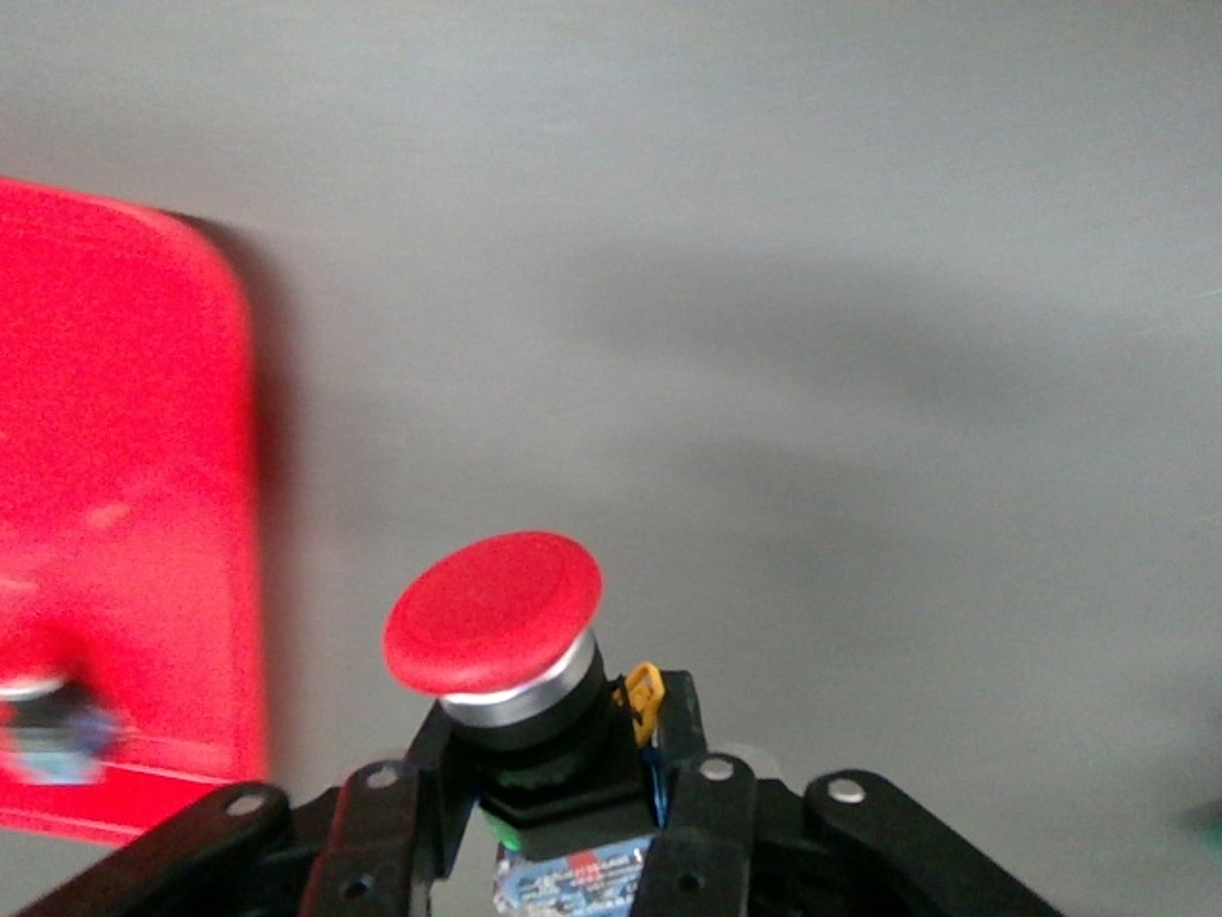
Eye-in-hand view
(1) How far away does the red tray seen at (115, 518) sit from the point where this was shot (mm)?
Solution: 330 millimetres
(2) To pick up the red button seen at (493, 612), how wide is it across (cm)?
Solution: 3.6 centimetres
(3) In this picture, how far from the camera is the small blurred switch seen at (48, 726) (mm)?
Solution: 354 millimetres
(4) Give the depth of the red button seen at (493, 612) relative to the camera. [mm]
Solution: 117 millimetres
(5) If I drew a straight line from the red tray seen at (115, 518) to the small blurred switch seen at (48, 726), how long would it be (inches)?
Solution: 4.5 inches
